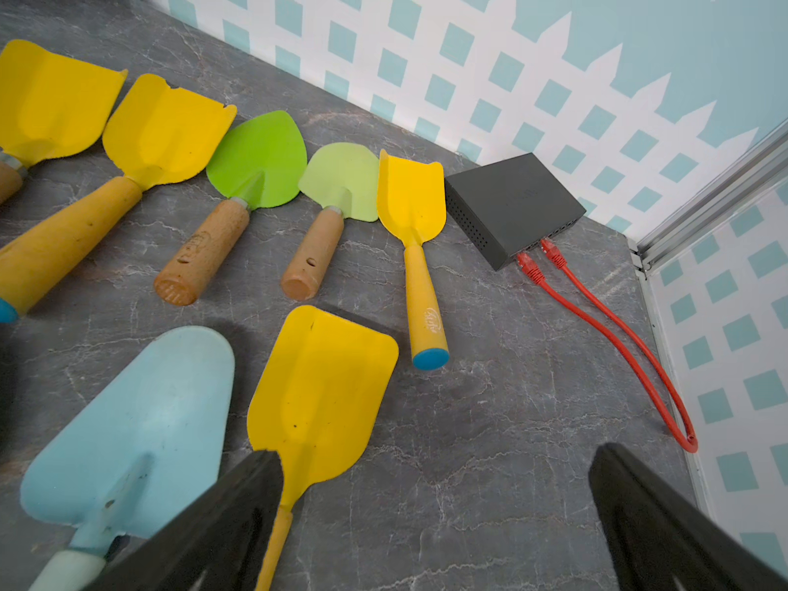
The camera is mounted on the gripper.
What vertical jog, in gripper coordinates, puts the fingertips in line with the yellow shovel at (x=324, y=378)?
The up/down move of the end effector in its own frame that lines it up with the yellow shovel at (x=324, y=378) is 0.052 metres down.
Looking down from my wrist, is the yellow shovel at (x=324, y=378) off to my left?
yep
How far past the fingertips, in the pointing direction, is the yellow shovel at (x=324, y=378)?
The along-axis distance from the fingertips to the yellow shovel at (x=324, y=378) works out to 0.100 metres.
